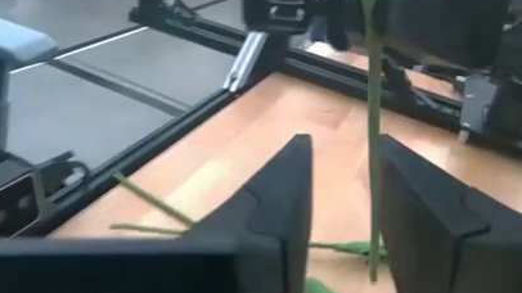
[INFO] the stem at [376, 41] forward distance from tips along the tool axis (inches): 1.1
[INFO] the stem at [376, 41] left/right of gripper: right
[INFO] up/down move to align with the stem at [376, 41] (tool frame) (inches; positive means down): -1.0
